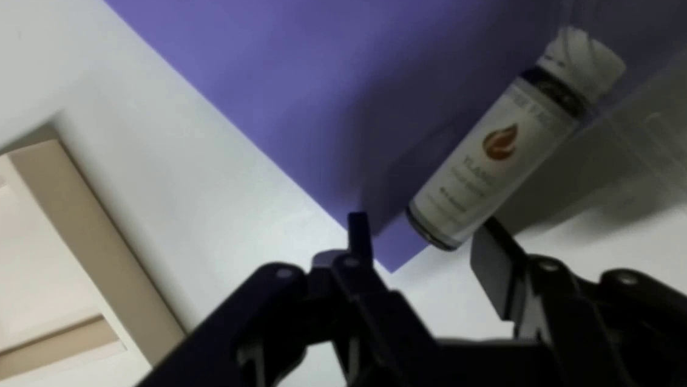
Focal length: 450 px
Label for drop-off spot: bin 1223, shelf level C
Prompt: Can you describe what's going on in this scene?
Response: A black gripper reaches in from the bottom edge over a white surface with a purple sheet on it. A small white-capped bottle with a flame-like logo lies near the gripper's fingers. A tan and white frame-like object sits at the left side.

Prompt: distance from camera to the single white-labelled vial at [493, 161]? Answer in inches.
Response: 5.3

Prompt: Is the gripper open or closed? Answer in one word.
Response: Open

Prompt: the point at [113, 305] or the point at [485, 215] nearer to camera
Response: point at [485, 215]

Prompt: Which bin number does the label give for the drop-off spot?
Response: Bin 1223

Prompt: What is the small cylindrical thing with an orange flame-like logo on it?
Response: It is a small bottle with a white cap and a pale label.

